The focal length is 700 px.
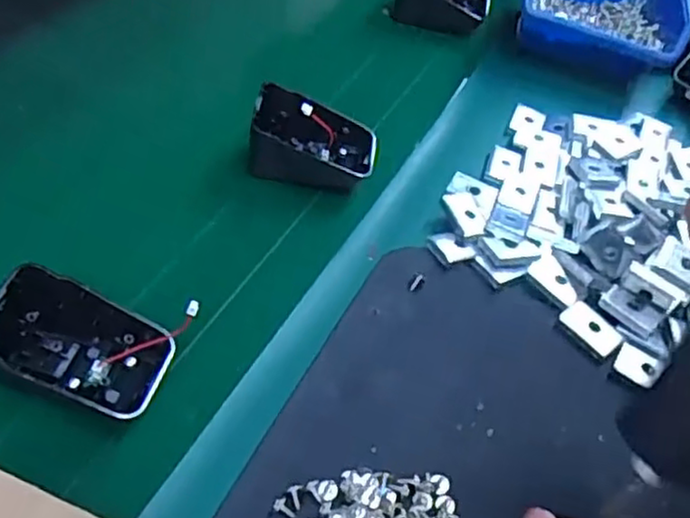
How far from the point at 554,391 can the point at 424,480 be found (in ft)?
0.263

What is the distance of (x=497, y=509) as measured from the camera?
27.0 cm

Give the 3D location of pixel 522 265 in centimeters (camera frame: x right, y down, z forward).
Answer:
(9.0, 0.3, 35.5)

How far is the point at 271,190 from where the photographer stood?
1.273ft

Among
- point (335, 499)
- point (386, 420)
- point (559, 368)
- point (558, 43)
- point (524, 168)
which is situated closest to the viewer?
point (335, 499)

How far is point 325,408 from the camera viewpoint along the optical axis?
0.940 feet

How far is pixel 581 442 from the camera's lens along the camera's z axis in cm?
29.7

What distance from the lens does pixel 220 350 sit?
0.326 m

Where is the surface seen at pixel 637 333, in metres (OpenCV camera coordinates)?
(0.141, 0.036, 0.338)

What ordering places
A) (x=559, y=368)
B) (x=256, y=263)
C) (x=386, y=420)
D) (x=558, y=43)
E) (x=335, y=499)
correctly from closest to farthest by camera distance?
(x=335, y=499), (x=386, y=420), (x=559, y=368), (x=256, y=263), (x=558, y=43)

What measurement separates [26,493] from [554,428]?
0.685 ft

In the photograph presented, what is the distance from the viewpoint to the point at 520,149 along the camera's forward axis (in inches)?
16.46

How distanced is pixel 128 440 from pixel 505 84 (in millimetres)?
344

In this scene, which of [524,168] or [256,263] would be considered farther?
[524,168]

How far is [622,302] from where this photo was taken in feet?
1.149

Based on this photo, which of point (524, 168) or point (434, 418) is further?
point (524, 168)

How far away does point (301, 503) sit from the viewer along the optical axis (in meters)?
0.260

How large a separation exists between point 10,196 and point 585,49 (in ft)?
1.260

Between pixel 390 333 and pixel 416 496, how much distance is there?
0.075 m

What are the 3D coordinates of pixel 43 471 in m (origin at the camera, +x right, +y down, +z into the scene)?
(-0.116, 0.082, 0.270)

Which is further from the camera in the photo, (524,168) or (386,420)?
(524,168)

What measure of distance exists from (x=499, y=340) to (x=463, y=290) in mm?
30

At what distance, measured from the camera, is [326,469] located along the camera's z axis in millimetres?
272
